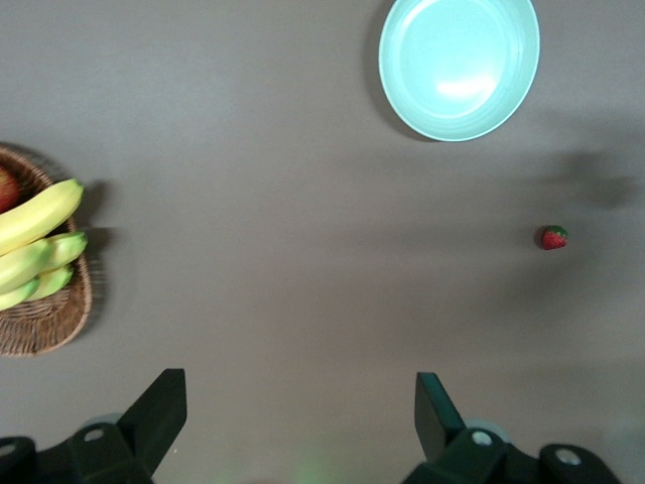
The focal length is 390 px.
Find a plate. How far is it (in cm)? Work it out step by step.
Position in the image: (458, 59)
Edge pixels: (380, 70), (535, 70)
Size in the image = 535 − 380 = 155 px
Physical size ≈ 19.3 cm
Depth = focal length × physical size / size in the image = 390 × 19.3 / 155 = 48.6 cm
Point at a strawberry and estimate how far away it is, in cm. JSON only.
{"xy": [554, 236], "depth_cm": 55.3}
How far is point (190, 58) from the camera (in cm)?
46.0
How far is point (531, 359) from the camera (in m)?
0.631
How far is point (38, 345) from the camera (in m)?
0.520
